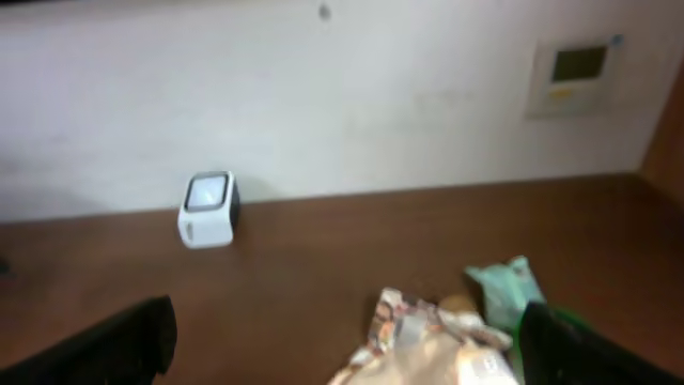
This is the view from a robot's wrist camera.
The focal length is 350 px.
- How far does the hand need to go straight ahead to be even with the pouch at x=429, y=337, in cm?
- 18.6 cm from the fingertips.
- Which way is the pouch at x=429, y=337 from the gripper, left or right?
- Right.
